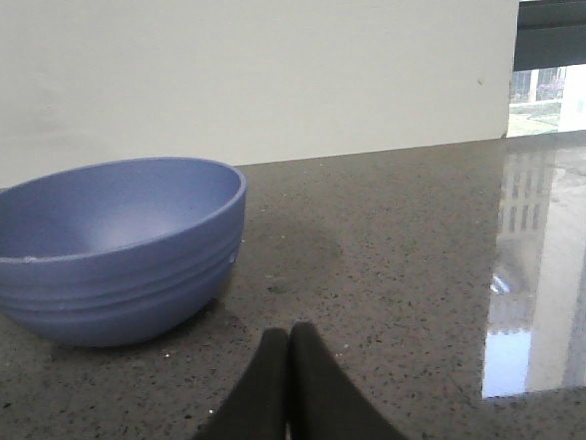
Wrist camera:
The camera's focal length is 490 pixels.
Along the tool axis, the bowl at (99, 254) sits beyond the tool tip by 8.4 centimeters.
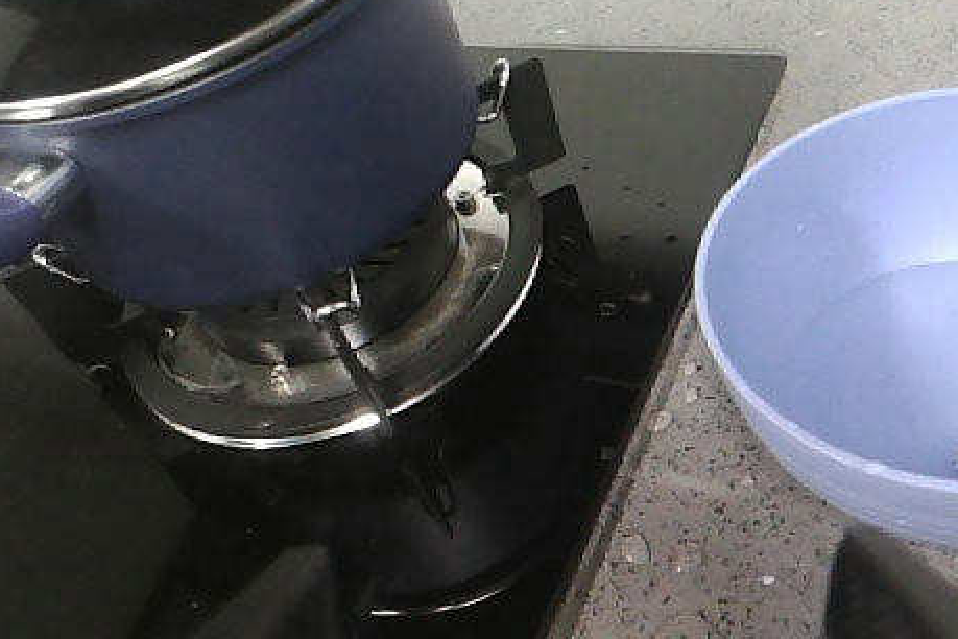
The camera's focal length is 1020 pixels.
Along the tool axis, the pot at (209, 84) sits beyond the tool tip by 18.1 centimeters.
